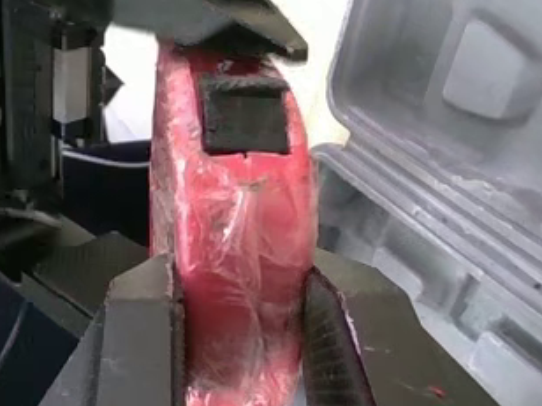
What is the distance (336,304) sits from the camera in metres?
0.079

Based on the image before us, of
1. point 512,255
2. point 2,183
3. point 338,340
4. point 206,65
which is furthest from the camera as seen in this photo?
point 512,255

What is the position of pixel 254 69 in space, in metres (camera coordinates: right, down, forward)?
(-0.003, -0.021, 0.109)

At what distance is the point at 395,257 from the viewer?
0.824 ft

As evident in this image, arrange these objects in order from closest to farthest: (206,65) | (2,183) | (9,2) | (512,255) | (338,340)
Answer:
1. (338,340)
2. (206,65)
3. (9,2)
4. (2,183)
5. (512,255)

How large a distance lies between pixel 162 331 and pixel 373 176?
18.0cm

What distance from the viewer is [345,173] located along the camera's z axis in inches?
9.95

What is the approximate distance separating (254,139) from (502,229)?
5.22 inches

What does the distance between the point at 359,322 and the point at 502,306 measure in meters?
0.141

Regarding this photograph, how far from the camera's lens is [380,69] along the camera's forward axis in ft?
0.836

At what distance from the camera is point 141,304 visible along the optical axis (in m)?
0.077

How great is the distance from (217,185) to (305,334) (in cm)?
2.4

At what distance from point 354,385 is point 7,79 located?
112mm

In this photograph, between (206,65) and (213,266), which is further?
(206,65)

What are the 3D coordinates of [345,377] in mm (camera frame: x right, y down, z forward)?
(8, 18, 73)

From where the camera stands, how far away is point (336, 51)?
252 millimetres

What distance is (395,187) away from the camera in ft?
0.778

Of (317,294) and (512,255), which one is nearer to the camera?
(317,294)

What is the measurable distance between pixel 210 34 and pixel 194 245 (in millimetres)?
36

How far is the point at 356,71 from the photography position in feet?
0.838

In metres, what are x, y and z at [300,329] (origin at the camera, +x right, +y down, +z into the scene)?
(0.004, 0.017, 0.093)

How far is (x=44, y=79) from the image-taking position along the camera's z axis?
0.513 feet

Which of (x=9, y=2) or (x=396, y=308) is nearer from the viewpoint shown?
(x=396, y=308)
